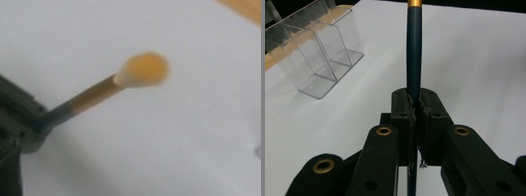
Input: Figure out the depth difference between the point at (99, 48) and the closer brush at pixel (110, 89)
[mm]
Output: 315mm
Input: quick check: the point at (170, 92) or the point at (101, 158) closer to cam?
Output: the point at (101, 158)
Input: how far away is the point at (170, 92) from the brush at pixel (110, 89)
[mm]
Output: 268mm
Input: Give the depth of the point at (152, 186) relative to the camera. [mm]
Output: 324mm
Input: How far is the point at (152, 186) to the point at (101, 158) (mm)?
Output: 54mm
